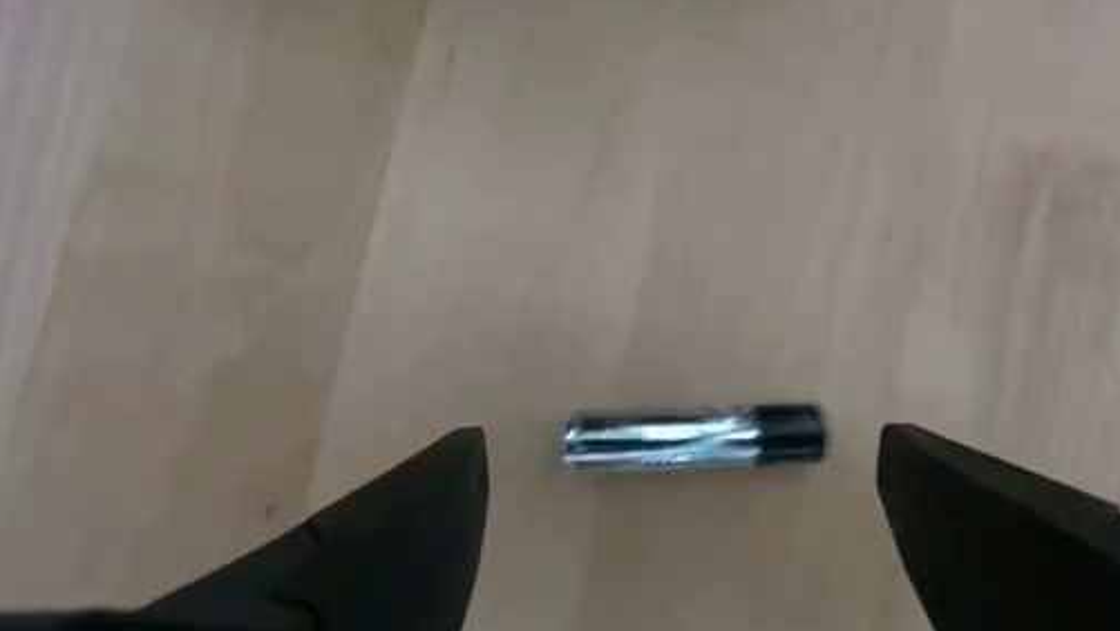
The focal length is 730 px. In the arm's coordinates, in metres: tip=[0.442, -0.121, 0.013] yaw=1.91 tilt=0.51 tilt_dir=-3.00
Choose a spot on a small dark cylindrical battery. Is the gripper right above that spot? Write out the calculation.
Small dark cylindrical battery: pixel (743, 435)
Spot straight below the gripper: (665, 447)
Offset right in the picture ~ 0.013 m
Offset up in the picture ~ 0.002 m
Picture right, in the arm's axes = (cos(yaw), sin(yaw)) = (cos(1.91), sin(1.91)) = (-0.333, 0.943)
Picture up, in the arm's axes = (-sin(yaw), cos(yaw)) = (-0.943, -0.333)
Move = offset right * picture right + offset up * picture up = 0.013 * (-0.333, 0.943) + 0.002 * (-0.943, -0.333) = (-0.006, 0.012) m
Goal = tip + move = (0.442, -0.121) + (-0.006, 0.012) = (0.436, -0.109) m
Distance to move = sqrt((-0.006)**2 + 0.012**2) = 0.013 m
Lined up (within 0.02 m)? 0.013 < 0.02, so yes
